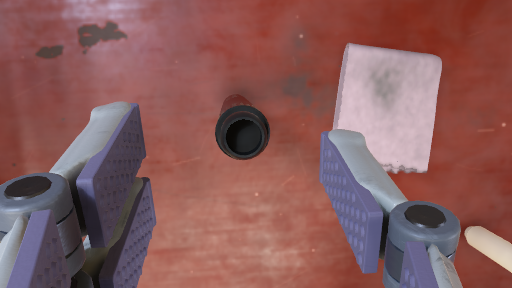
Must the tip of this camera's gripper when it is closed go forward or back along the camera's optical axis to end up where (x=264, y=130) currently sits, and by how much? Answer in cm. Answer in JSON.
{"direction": "forward", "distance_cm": 2.6}

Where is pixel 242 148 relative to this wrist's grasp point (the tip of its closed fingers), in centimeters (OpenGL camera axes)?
(0.1, 1.1, -3.1)

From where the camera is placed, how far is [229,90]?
0.365 m

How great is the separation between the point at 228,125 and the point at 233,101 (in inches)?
2.45

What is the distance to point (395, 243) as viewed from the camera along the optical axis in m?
0.098

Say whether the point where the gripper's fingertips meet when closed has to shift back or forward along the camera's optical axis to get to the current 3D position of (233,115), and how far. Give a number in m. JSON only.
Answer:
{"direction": "forward", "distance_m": 0.026}

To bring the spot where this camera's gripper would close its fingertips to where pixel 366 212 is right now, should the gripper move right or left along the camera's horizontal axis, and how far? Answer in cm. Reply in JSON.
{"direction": "right", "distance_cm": 3.1}

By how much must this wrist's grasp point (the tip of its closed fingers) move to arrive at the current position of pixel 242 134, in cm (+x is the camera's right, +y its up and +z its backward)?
(0.1, 1.6, -3.1)

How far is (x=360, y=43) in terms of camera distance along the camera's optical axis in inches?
14.41

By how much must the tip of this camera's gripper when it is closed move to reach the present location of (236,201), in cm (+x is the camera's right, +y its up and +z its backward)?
(-1.1, -3.6, -24.5)

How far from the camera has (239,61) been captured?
0.362m

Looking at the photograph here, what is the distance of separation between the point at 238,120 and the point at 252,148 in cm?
1.1

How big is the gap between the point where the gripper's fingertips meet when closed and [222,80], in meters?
0.241

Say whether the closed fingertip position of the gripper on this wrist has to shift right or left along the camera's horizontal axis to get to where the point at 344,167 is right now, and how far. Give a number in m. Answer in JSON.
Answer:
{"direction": "right", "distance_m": 0.030}

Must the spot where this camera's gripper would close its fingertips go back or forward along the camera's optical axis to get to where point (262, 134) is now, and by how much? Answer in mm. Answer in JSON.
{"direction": "forward", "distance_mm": 25}

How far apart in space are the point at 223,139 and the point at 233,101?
0.063m

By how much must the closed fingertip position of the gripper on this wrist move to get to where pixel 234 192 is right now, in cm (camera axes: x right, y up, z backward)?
(-1.2, -2.8, -24.4)

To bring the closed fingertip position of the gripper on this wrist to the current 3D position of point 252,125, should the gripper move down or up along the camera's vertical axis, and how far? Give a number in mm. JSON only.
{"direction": "up", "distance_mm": 19}

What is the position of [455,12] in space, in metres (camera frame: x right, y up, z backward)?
(0.164, 0.108, -0.367)

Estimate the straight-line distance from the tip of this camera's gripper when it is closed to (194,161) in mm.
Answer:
243
